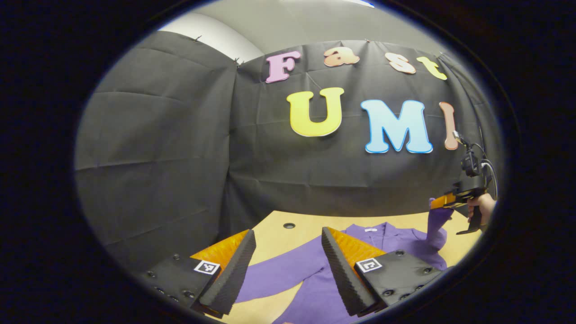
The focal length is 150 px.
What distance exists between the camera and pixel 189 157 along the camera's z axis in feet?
2.579

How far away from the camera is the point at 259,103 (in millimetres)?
964

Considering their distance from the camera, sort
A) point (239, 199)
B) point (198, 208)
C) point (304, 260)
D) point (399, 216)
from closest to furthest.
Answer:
point (304, 260) → point (399, 216) → point (198, 208) → point (239, 199)

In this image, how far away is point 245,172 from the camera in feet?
3.283

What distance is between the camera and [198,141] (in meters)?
0.862

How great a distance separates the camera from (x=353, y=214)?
716 millimetres

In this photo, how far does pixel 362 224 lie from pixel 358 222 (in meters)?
0.029

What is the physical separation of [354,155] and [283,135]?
1.462 feet

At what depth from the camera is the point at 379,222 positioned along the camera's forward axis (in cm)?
58.7

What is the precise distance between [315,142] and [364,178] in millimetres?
356

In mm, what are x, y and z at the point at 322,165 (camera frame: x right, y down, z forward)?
(195, -3, 786)

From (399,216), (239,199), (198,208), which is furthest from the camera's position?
(239,199)

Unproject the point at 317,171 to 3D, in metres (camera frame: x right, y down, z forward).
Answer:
(0.166, 0.037, 0.798)

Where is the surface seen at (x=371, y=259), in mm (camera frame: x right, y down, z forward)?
(55, 70, 63)

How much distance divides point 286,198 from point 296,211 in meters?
0.110

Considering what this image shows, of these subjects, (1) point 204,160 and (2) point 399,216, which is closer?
(2) point 399,216

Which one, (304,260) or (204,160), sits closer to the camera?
(304,260)

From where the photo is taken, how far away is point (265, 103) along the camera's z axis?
37.19 inches

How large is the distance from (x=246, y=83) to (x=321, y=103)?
0.709 m

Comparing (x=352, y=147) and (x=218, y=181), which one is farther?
(x=218, y=181)

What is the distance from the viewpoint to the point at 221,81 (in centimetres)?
100.3

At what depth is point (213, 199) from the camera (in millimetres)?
973

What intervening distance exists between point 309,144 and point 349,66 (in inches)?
27.85
